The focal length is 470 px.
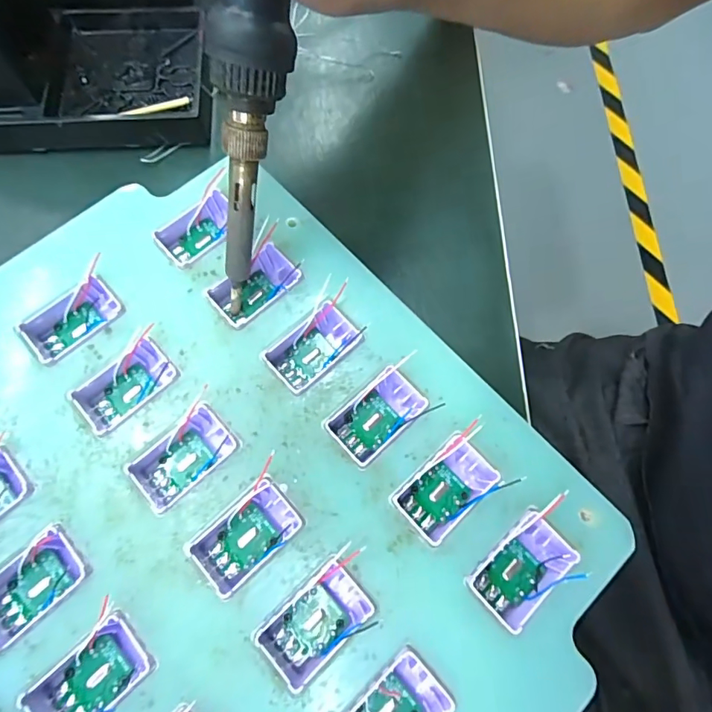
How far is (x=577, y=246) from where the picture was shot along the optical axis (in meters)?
1.103

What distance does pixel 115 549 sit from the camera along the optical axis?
0.139 metres

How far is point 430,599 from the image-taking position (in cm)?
13.7

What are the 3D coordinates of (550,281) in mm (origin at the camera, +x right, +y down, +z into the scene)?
(452, -173, 1085)

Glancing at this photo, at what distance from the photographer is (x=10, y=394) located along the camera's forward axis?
0.503 feet

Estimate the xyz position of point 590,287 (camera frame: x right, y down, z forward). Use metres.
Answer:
(0.537, -0.157, 1.062)

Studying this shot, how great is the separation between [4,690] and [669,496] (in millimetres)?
351

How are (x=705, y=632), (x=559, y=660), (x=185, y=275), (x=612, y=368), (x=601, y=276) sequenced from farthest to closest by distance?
1. (x=601, y=276)
2. (x=612, y=368)
3. (x=705, y=632)
4. (x=185, y=275)
5. (x=559, y=660)

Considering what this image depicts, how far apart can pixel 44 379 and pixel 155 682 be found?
9.9 centimetres

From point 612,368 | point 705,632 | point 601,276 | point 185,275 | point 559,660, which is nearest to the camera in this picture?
point 559,660

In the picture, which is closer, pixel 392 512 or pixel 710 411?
pixel 392 512

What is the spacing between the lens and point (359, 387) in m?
0.158

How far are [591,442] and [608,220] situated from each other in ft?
3.156

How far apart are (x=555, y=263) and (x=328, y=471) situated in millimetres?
1103

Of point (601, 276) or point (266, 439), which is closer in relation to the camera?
point (266, 439)

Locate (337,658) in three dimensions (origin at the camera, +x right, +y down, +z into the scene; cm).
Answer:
(-0.5, 8.6, 13.2)

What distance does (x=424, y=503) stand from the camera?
15.4cm

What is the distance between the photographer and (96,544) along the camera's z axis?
0.139 metres

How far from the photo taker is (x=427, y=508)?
15.3cm

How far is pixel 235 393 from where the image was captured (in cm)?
15.5

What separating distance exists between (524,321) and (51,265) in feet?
3.321

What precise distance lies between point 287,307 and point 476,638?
0.119 meters

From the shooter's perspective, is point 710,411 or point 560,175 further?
point 560,175
